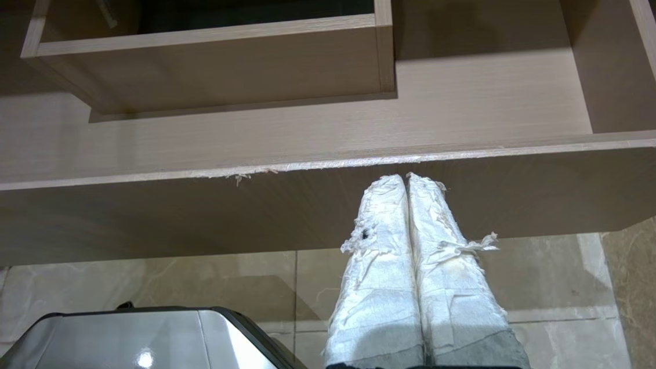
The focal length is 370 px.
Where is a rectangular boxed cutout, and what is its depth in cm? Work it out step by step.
Pixel: (232, 64)
Edges: (24, 59), (393, 59)
Size in pixels = 393 - 24 = 369 px
Physical size ≈ 40.2 cm
Depth = focal length × physical size / size in pixels = 370 × 40.2 / 369 = 40.3 cm
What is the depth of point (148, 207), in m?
0.279
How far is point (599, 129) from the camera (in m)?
0.427
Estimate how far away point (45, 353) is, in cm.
42.3
